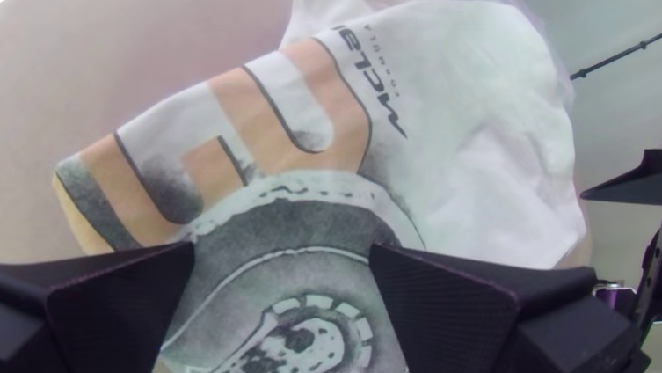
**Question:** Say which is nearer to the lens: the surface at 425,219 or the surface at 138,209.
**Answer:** the surface at 138,209

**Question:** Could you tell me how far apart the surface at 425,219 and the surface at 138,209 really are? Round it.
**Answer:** 13 cm

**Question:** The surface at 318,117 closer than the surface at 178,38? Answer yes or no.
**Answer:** yes

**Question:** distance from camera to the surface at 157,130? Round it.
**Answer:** 9 cm

